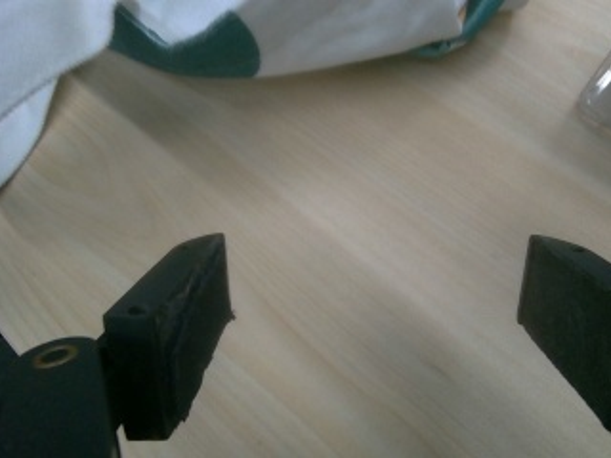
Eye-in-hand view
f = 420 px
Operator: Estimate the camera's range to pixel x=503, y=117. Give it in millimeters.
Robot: 177 millimeters.
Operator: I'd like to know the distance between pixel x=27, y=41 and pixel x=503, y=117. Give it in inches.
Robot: 6.8 inches.
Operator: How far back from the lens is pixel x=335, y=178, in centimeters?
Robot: 17.3 centimeters.
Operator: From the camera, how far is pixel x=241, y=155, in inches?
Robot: 7.2 inches.
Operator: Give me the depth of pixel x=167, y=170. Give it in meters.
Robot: 0.184 meters.
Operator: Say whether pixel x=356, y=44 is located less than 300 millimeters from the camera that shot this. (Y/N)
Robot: Y.
